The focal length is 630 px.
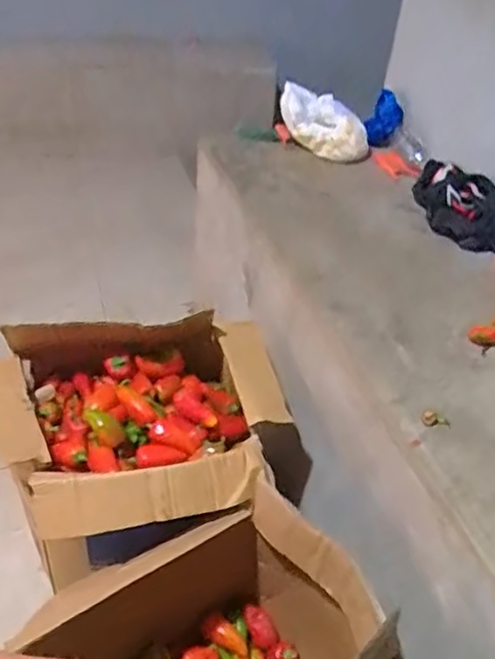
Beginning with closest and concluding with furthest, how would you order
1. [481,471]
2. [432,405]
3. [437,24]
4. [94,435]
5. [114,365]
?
1. [481,471]
2. [432,405]
3. [94,435]
4. [114,365]
5. [437,24]

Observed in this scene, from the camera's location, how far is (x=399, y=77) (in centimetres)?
129.7

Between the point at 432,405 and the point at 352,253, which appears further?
the point at 352,253

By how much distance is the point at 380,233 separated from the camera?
3.428ft

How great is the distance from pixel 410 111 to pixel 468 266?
425 mm

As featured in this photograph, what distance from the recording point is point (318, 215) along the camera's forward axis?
1.28 m

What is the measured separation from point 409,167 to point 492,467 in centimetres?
76.5

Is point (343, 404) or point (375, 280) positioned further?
point (375, 280)

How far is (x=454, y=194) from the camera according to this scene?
108.9cm

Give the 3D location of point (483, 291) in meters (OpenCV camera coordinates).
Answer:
(0.366, -0.058, 0.985)

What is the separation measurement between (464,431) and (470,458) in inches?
1.70

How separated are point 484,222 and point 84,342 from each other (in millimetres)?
701

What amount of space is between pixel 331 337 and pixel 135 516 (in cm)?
36.2

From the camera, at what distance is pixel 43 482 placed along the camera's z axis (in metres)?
0.83

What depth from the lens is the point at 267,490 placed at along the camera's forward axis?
31.43 inches

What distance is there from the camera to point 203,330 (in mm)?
1048

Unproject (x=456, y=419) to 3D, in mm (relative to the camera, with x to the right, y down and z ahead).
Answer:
(252, 109, 757)

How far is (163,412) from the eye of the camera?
3.284ft

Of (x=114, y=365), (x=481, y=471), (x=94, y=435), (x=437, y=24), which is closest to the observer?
(x=481, y=471)

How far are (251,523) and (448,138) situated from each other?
822 mm

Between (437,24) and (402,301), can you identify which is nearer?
(402,301)

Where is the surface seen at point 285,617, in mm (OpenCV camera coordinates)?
(58, 436, 927)

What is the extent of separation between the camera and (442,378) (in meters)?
0.82
